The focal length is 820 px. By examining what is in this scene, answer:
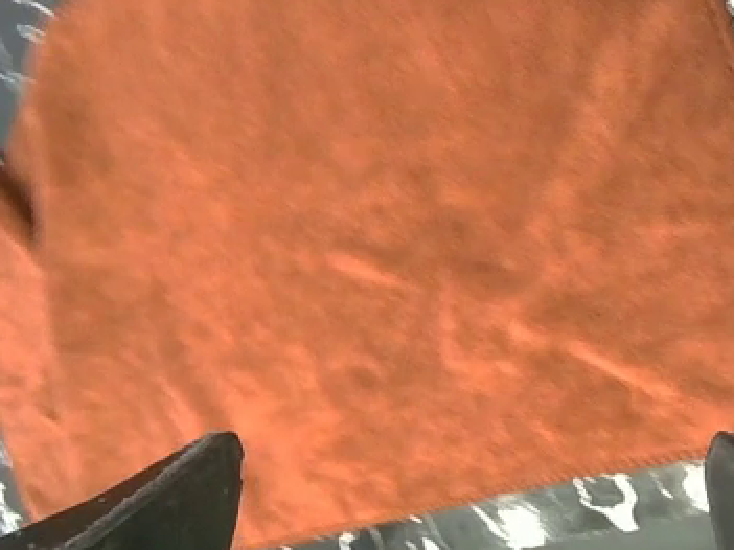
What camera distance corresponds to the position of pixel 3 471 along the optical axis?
0.620 m

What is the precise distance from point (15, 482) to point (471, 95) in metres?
0.468

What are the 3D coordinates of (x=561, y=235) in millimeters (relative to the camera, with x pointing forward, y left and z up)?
(309, -74, 15)

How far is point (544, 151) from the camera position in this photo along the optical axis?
304mm

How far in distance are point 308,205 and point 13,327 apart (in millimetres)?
270

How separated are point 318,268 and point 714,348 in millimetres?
180

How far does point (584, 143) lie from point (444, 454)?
157 millimetres

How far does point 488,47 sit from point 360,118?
0.066m

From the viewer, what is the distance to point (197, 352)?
450mm

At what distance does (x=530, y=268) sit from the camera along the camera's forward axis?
12.57 inches

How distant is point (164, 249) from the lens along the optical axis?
44.2 cm

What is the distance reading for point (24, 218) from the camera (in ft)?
1.674

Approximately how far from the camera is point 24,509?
24.33 inches

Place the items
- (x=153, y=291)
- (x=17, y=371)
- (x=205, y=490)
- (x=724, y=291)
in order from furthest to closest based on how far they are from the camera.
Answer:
(x=17, y=371) > (x=153, y=291) > (x=724, y=291) > (x=205, y=490)

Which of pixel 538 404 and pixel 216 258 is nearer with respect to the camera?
pixel 538 404

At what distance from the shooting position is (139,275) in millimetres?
461

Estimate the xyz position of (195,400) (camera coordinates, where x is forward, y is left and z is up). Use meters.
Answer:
(0.463, 0.093, -0.070)

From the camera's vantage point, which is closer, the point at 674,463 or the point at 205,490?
the point at 205,490

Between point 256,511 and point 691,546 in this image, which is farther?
point 256,511

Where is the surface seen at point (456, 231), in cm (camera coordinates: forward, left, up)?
(33.5, -3.7, 1.8)

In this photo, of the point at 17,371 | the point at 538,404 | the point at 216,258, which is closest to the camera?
the point at 538,404

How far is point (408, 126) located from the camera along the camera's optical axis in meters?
0.336

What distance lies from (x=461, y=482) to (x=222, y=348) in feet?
0.480
